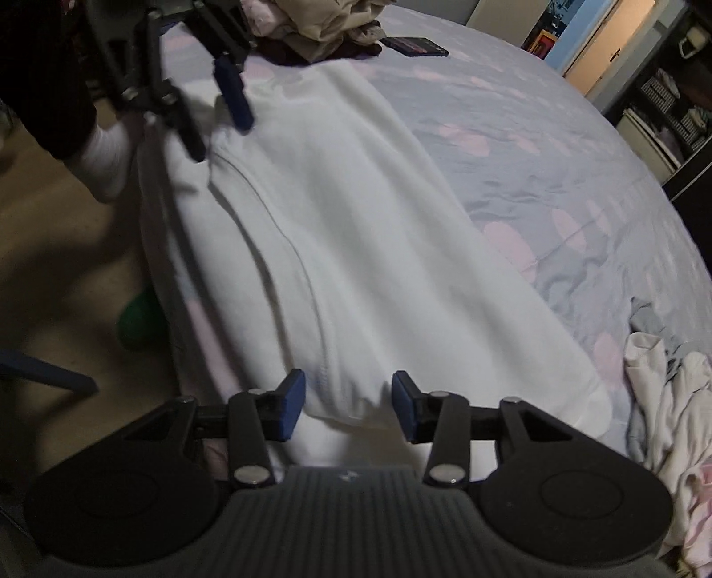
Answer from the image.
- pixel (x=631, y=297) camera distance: 372 mm.
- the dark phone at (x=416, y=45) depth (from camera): 522 mm.
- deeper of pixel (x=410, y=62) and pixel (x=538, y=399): Pixel (x=410, y=62).
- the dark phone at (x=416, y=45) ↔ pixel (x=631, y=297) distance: 612 mm.
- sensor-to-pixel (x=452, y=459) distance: 63 mm.
